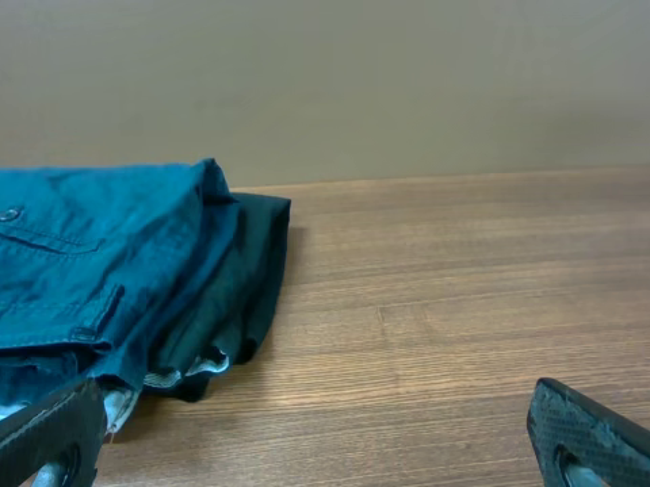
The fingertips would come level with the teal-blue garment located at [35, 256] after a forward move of 18.3 cm.
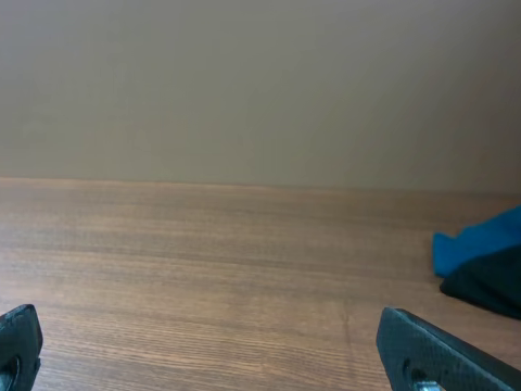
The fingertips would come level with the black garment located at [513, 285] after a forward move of 20.3 cm.
